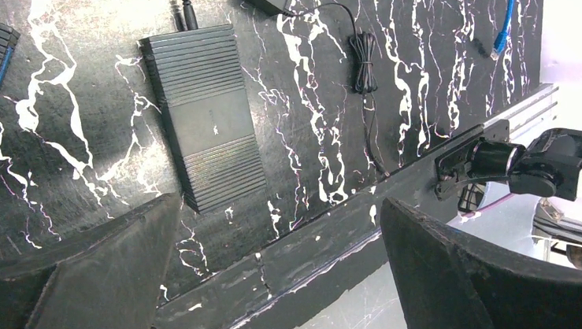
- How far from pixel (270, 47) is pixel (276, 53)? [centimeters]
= 0.8
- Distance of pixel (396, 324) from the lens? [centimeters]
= 52.2
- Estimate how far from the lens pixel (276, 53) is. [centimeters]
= 31.5
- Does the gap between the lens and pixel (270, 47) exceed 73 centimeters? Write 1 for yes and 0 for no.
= 0
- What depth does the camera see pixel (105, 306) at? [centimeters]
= 8.9
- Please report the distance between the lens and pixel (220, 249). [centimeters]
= 32.2
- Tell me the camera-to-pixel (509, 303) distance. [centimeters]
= 6.6
